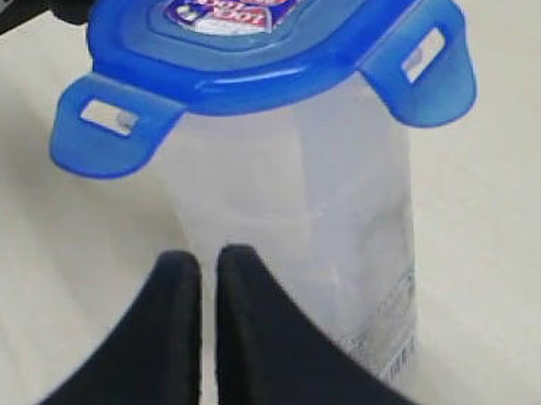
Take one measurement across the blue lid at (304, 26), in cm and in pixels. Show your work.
Actual span ≈ 8.7 cm
Opposite edges: (93, 60), (453, 2)
Span in the image = √((453 − 93)² + (60 − 2)²) = 365 px
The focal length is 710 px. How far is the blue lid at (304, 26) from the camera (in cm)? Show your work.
Distance from the camera = focal length × actual span ÷ span in the image = 710 × 8.7 ÷ 365 = 16.9 cm
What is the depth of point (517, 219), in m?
0.34
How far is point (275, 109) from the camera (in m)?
0.16
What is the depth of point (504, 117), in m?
0.39
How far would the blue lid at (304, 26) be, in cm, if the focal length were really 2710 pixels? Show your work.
Distance from the camera = focal length × actual span ÷ span in the image = 2710 × 8.7 ÷ 365 = 64.6 cm
